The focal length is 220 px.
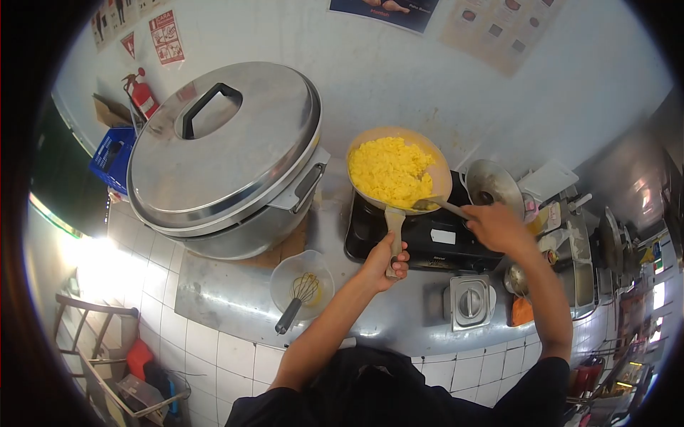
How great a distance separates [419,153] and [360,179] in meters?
0.224

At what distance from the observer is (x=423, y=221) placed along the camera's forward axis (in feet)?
2.192

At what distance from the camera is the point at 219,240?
0.502m

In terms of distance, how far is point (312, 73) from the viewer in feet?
2.301

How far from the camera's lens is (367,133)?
25.16 inches

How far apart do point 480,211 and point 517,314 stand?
67.7 centimetres

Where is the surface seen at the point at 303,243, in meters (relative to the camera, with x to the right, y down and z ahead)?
(-0.203, 0.101, 0.686)

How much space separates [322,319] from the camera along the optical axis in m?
0.344

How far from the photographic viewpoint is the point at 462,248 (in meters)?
0.659

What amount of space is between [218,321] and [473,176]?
989 millimetres

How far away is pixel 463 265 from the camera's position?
69.1cm

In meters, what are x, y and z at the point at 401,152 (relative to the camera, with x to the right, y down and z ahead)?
(0.109, -0.187, 0.667)

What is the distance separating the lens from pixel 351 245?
2.148 ft

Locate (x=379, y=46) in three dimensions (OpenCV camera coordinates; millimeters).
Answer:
(43, -554, 577)

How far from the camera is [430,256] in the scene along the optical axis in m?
0.663

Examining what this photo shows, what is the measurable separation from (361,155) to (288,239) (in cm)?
34.9

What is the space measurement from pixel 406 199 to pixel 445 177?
0.501 ft

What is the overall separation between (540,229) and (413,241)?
1.979 feet
